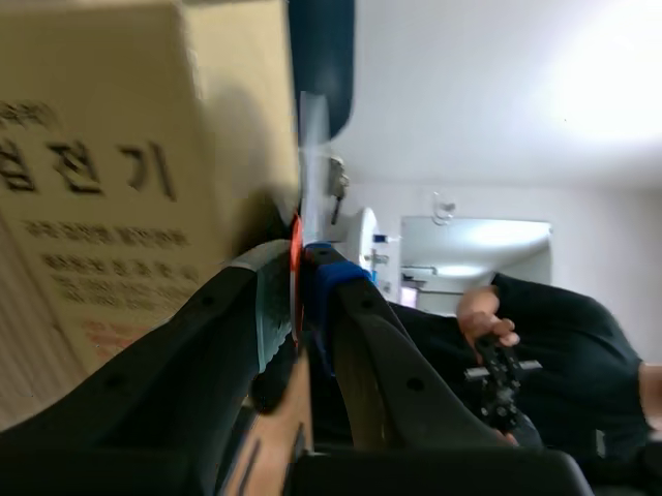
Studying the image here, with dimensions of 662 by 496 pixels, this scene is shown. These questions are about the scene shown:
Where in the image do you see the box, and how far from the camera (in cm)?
(114, 176), 14.1 cm

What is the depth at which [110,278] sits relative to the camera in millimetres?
170

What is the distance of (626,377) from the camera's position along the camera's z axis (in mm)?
849

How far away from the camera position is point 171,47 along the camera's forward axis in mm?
115

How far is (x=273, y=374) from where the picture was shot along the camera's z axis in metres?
0.188

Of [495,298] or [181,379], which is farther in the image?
[495,298]

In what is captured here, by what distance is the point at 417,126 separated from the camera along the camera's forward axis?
174.3 cm

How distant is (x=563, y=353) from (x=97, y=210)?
38.09 inches

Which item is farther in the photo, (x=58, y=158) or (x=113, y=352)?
(x=113, y=352)

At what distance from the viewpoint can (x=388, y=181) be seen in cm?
230.1

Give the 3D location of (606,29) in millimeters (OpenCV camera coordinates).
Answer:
(757, -610, 1123)

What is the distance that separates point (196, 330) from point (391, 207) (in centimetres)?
228.7

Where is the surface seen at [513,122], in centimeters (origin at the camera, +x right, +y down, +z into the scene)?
(70.0, -49.1, 159.9)

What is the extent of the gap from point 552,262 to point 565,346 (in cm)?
134.2

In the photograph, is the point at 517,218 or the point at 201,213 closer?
the point at 201,213

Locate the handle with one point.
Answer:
[296,270]

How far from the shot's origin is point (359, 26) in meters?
1.268

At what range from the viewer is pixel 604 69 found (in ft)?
4.119
